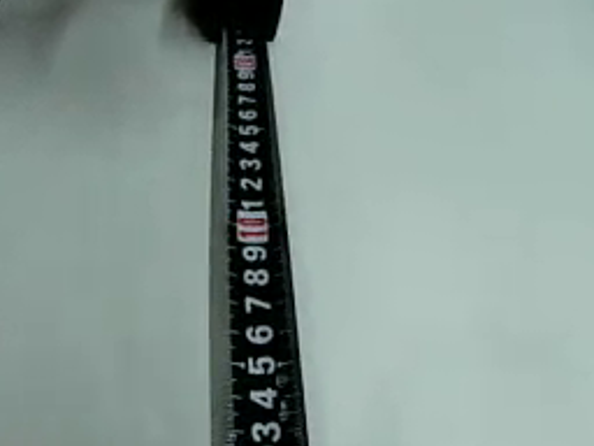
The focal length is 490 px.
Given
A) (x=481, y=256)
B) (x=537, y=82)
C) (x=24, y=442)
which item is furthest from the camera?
(x=537, y=82)

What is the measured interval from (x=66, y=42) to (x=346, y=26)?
0.535ft

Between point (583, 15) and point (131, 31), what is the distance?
12.99 inches

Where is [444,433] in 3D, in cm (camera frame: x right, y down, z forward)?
(4.7, 6.6, 14.1)

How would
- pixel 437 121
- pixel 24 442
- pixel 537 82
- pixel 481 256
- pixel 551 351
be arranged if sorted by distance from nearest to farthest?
pixel 24 442
pixel 551 351
pixel 481 256
pixel 437 121
pixel 537 82

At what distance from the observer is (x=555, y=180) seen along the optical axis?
20.8 cm

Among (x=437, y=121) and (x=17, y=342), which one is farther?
(x=437, y=121)

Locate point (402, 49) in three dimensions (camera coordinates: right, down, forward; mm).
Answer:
(58, -96, 256)

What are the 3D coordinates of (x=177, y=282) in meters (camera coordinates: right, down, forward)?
(-0.041, 0.020, 0.166)

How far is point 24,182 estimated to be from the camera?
0.621 ft

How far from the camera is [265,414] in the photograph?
13.3 centimetres

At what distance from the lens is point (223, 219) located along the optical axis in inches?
7.21

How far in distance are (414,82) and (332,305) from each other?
5.23 inches

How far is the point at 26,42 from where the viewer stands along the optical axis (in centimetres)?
25.4

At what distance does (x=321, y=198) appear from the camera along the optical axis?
191 millimetres

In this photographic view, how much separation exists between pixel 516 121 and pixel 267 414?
0.612ft

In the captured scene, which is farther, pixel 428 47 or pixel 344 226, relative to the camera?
pixel 428 47

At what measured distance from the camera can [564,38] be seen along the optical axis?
0.946 ft

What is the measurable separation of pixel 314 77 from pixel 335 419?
0.532ft

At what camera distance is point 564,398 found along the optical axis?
14.8 centimetres

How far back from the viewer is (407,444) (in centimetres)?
13.8

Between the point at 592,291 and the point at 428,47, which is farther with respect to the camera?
the point at 428,47

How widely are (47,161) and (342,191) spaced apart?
0.13m
